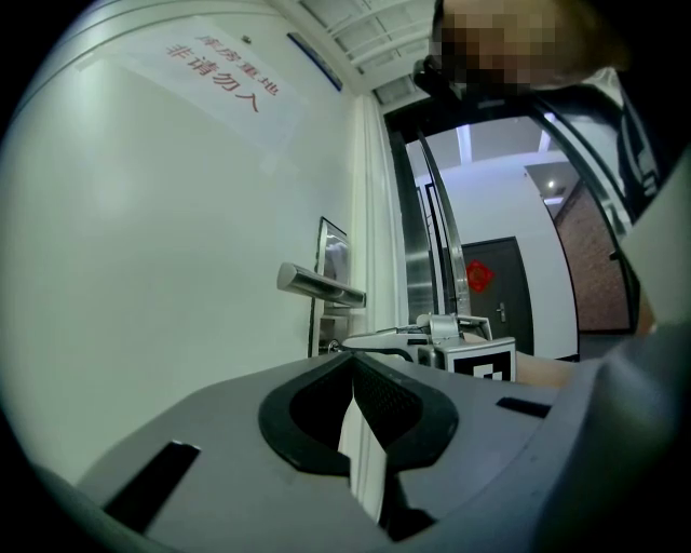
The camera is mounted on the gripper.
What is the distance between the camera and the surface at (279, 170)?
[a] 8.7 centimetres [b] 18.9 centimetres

[b]

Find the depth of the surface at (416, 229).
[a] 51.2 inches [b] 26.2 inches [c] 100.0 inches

[b]

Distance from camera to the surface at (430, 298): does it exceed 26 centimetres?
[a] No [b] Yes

[b]

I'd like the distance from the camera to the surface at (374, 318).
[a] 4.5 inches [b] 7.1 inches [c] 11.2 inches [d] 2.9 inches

[c]

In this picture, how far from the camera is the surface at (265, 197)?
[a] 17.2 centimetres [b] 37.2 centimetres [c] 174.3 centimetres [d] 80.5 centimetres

[a]

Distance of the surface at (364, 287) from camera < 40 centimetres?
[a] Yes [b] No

[a]

